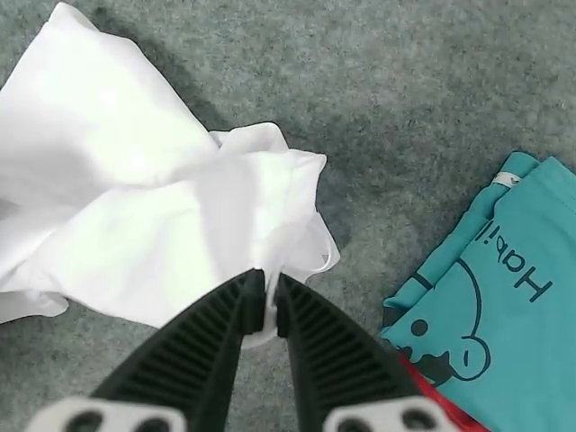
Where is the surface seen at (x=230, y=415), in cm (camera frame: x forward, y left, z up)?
(28.8, 4.7, -14.0)

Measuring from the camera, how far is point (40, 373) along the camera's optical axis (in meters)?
0.28

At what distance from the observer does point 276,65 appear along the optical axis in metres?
0.28

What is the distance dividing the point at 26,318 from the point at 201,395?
0.25m

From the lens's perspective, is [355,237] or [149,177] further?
[355,237]

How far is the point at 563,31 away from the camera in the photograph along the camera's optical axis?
0.30m

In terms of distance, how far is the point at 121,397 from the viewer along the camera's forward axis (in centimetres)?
7.8

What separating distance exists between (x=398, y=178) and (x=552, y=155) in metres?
0.12

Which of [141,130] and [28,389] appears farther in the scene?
[28,389]

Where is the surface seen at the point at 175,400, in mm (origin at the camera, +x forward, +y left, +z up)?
(81, 24, -36)

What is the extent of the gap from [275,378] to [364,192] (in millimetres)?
147

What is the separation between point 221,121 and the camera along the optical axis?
0.913 ft

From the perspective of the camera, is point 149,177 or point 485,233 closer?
point 149,177

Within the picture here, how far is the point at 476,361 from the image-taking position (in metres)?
0.26

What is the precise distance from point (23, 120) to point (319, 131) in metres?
0.18

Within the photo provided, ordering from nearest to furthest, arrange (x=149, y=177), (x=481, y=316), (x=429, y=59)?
(x=149, y=177), (x=481, y=316), (x=429, y=59)

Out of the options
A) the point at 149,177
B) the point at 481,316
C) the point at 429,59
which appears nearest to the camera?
the point at 149,177

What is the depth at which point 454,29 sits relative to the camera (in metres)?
0.29

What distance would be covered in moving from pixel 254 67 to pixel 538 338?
0.26 m

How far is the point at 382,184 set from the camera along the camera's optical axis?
0.29 m

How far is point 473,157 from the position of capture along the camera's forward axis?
295 mm

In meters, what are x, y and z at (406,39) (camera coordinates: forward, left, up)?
(0.287, -0.077, 0.125)

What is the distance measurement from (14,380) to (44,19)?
0.794 ft
